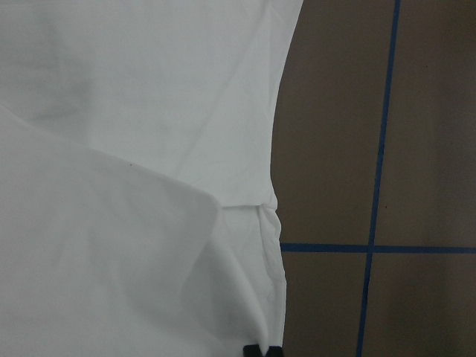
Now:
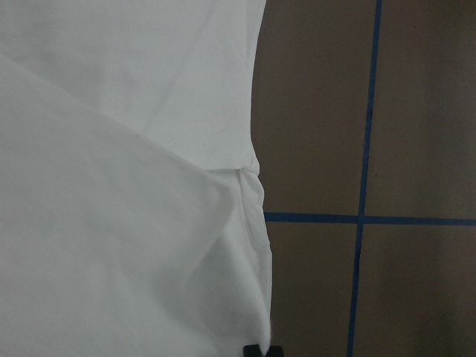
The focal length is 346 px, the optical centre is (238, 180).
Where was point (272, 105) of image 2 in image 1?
[290, 146]
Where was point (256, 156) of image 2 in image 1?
[275, 193]
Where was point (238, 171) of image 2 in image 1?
[258, 207]
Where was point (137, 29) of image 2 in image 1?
[173, 83]
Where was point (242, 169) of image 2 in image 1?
[262, 205]
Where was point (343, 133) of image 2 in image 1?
[356, 169]
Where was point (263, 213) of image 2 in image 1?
[279, 244]
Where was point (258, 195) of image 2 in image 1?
[275, 228]
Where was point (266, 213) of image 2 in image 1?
[282, 244]
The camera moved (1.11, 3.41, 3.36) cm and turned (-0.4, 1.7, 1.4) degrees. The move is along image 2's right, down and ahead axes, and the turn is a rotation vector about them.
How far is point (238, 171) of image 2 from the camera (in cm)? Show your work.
In image 1: (258, 207)
Lens distortion: small
With the camera's turn undone = (258, 207) rotated by (0.4, -1.7, -1.4) degrees = (248, 204)
Parallax in y = 204 - 171 = 33 px
Pixels from centre = 204 - 180 = 24 px
Depth = (focal length × move down - pixels from centre × move ahead) / parallax = (346 × 3.41 - 24 × 3.36) / 33 = (1179.86 - 80.64) / 33 = 1099.22 / 33 = 33.3 cm
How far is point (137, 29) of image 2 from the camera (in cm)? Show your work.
In image 1: (173, 83)
Lens distortion: small
With the camera's turn undone = (173, 83) rotated by (0.4, -1.7, -1.4) degrees = (160, 82)
Parallax in y = 82 - 29 = 53 px
Pixels from centre = 82 - 180 = -98 px
Depth = (focal length × move down - pixels from centre × move ahead) / parallax = (346 × 3.41 - (-98) × 3.36) / 53 = (1179.86 - (-329.28)) / 53 = 1509.14 / 53 = 28.5 cm
